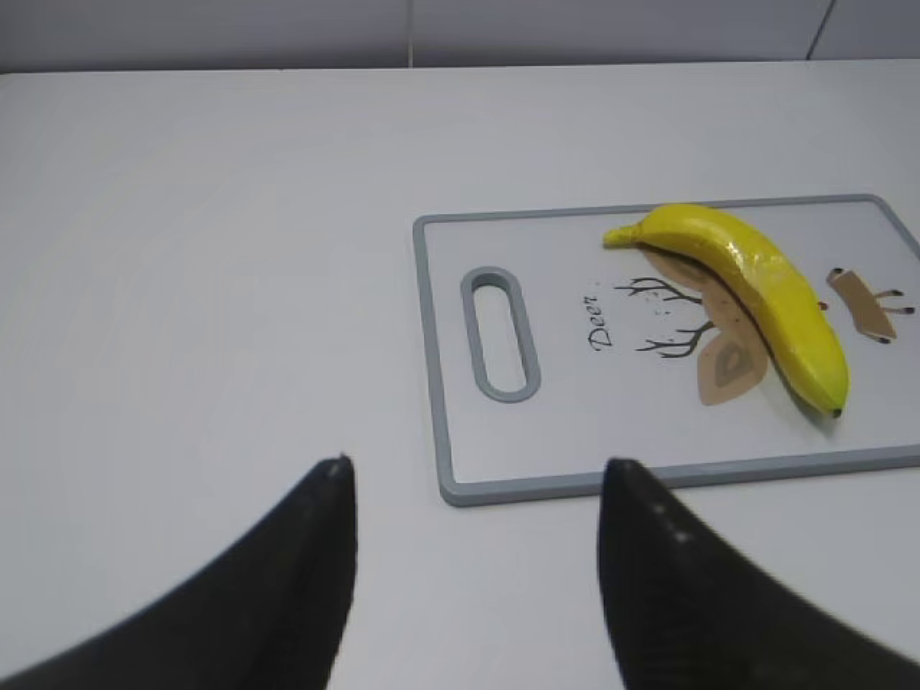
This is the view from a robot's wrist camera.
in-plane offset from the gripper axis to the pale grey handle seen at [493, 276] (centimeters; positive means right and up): +1.7, -6.6
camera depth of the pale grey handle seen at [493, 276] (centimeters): 48.6
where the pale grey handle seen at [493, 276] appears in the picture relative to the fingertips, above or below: above
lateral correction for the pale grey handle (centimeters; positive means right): +1.7
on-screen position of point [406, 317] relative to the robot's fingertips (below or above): above
